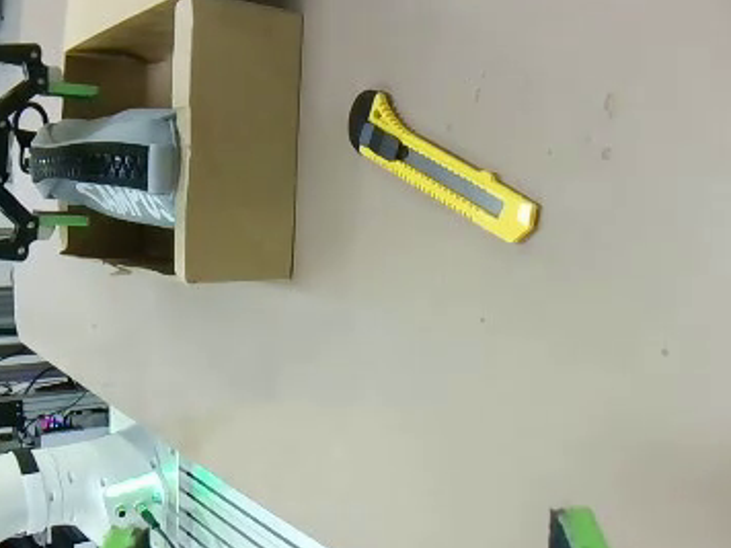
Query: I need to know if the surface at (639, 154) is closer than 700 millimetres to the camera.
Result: Yes.
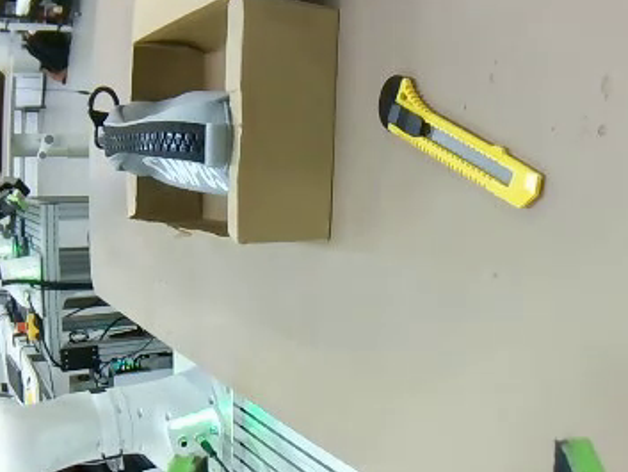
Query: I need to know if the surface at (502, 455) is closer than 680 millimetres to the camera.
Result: Yes.
